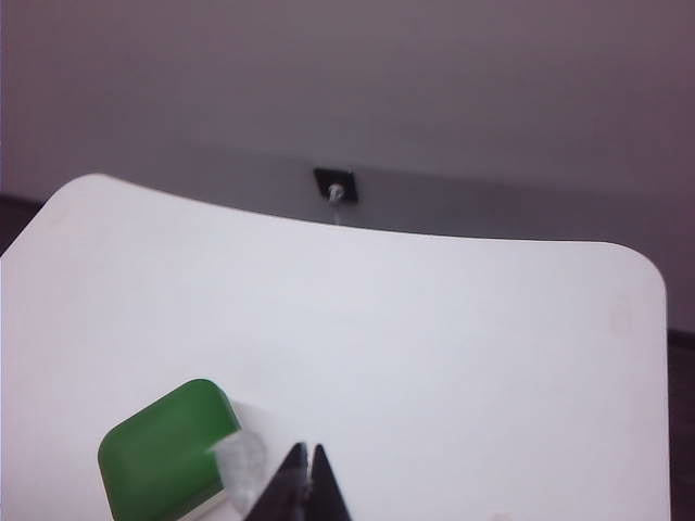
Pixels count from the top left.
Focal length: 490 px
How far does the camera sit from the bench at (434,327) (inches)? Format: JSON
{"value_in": 18.0}

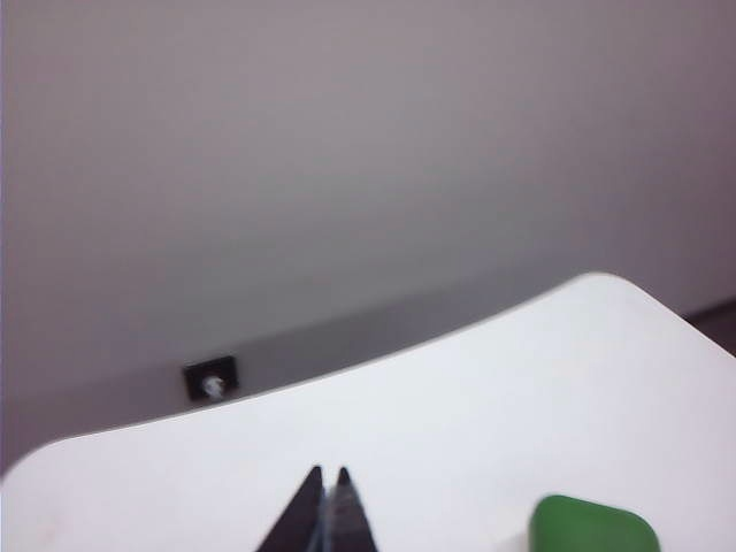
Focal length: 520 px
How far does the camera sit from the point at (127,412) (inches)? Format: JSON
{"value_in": 35.8}

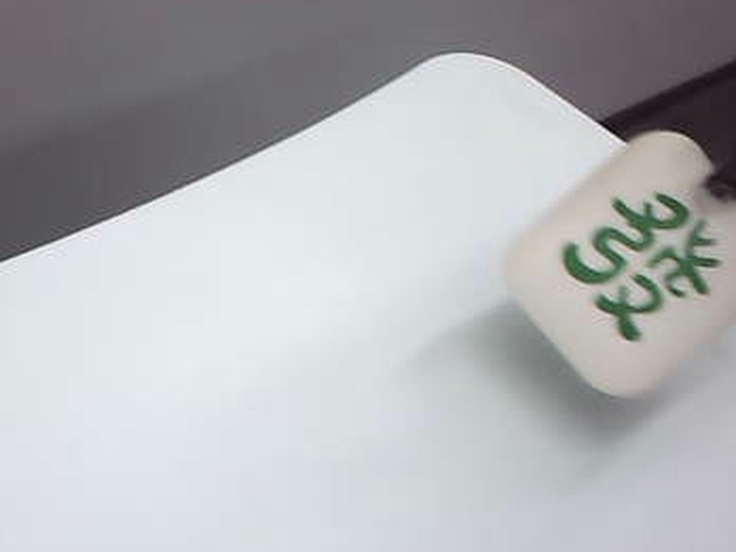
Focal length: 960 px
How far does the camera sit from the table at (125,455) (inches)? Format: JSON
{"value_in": 15.6}

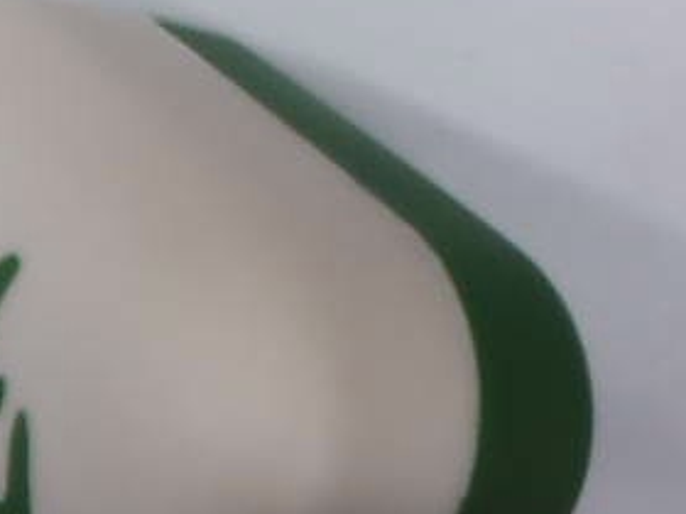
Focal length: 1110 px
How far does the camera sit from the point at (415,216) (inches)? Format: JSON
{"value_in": 8.8}

